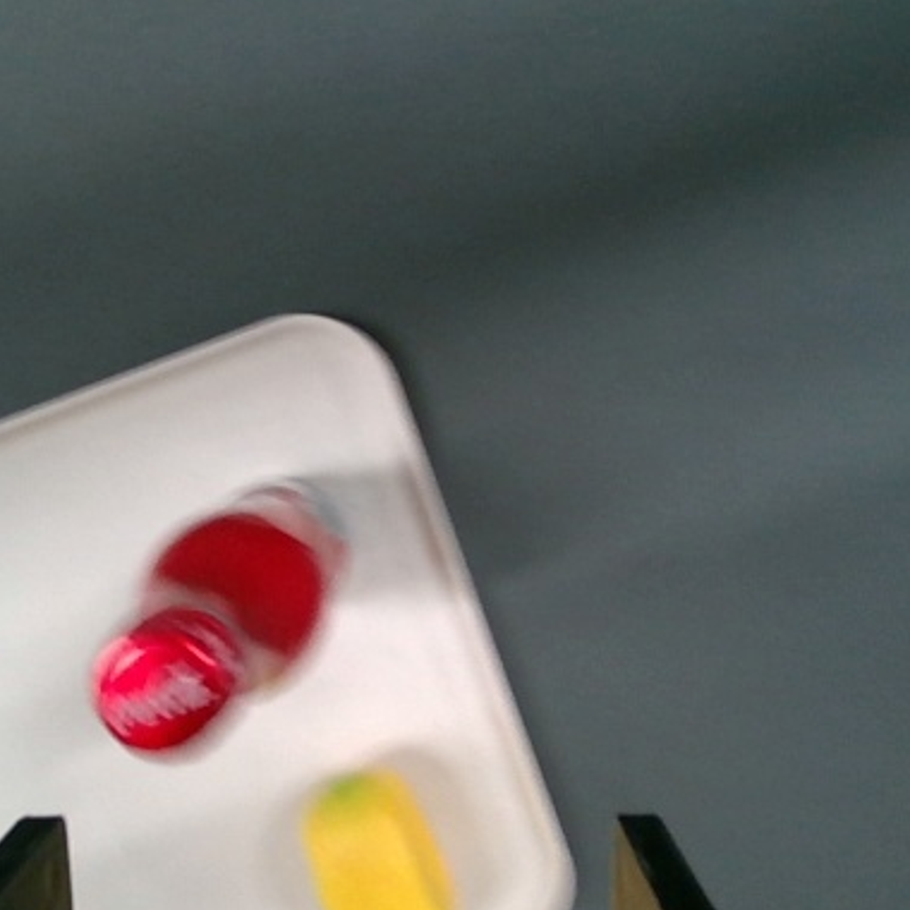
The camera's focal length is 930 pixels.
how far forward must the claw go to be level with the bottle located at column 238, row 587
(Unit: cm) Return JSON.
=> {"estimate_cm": 7.7}
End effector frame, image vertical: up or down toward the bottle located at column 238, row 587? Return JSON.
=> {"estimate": "up"}
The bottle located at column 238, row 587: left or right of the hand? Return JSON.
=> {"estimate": "left"}
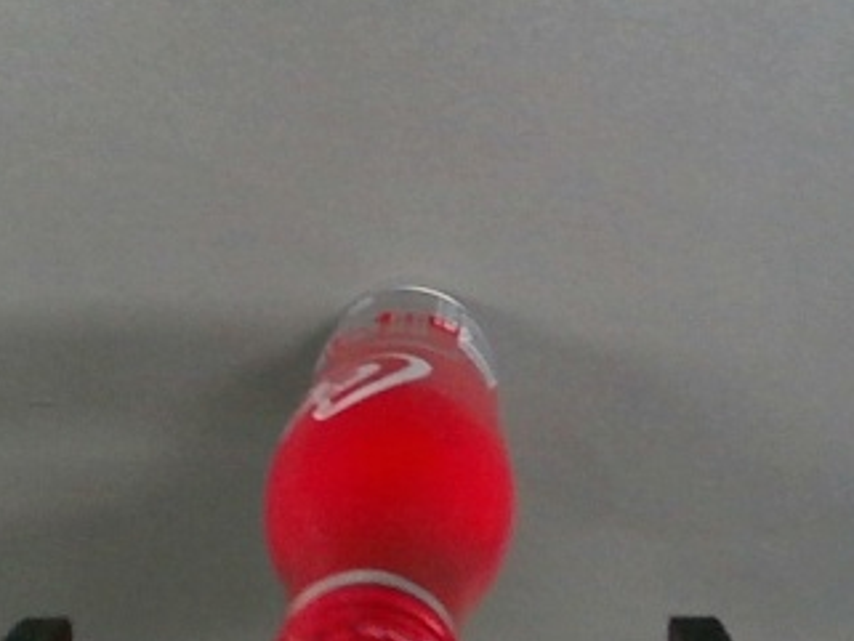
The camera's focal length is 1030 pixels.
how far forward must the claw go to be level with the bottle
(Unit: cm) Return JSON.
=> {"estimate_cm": 2.6}
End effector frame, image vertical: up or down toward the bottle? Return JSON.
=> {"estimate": "up"}
